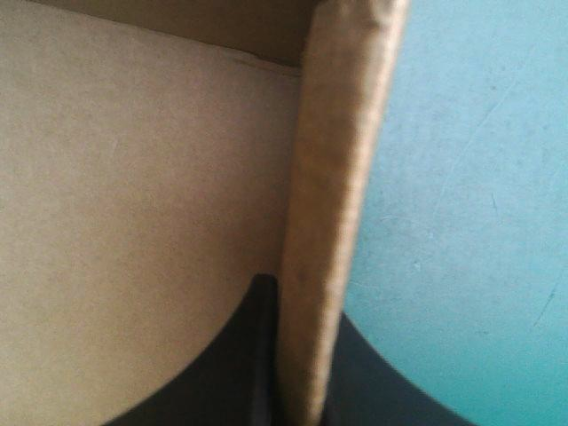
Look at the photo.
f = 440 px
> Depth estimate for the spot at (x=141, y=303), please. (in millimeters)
about 190 millimeters
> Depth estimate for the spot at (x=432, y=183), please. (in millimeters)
about 212 millimeters
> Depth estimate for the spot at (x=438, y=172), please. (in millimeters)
about 211 millimeters
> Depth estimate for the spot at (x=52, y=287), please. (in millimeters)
about 189 millimeters
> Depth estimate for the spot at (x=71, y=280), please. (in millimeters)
about 188 millimeters
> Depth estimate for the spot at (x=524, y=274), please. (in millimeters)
about 217 millimeters
